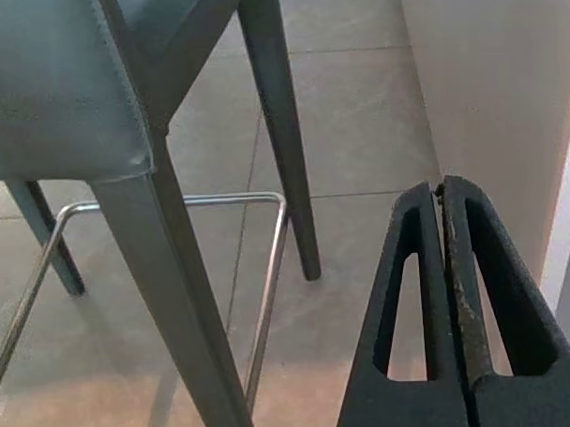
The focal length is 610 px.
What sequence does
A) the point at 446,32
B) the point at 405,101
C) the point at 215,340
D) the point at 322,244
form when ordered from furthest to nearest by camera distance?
the point at 405,101, the point at 322,244, the point at 446,32, the point at 215,340

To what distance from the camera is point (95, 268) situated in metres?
1.083

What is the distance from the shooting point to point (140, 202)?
1.249 ft

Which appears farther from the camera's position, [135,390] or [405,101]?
[405,101]

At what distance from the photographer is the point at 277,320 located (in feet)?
3.079

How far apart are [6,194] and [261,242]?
1.772 feet

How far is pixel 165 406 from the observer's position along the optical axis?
0.856 metres

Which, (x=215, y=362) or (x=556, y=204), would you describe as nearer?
(x=556, y=204)

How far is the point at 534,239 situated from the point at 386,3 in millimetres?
1450

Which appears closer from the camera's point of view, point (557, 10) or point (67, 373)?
point (557, 10)

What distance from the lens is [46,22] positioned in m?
0.305

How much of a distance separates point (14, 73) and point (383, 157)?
3.079 ft

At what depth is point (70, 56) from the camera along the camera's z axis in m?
0.316

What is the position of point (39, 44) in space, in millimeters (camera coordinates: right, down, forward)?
(-114, -80, 312)

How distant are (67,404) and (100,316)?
15.2 centimetres

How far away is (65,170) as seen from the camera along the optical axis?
363 millimetres

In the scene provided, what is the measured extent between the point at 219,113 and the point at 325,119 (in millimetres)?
245

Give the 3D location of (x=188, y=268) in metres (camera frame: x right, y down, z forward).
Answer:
(-0.062, 0.037, 0.425)

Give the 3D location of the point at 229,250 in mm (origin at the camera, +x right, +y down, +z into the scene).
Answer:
(-90, 64, 1068)

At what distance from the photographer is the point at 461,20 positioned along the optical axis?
2.239 feet

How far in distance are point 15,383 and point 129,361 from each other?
6.21 inches

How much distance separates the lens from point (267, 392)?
849 mm

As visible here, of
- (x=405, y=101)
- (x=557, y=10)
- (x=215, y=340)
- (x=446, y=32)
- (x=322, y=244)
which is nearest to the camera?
(x=557, y=10)
